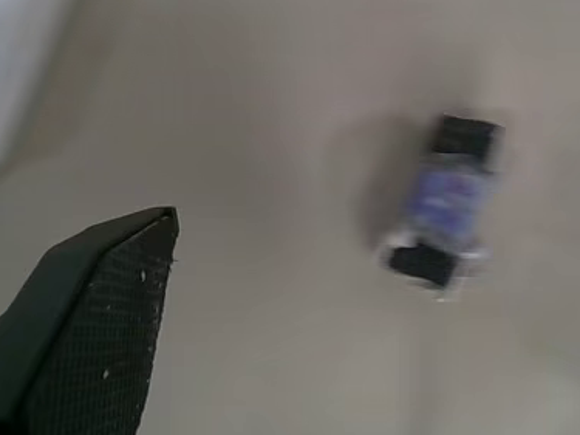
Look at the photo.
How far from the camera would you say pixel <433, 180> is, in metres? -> 0.140
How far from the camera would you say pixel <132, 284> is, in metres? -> 0.085
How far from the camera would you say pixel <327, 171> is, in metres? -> 0.158
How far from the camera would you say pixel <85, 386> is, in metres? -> 0.071
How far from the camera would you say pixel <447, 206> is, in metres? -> 0.138
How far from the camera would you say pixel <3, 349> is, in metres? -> 0.064
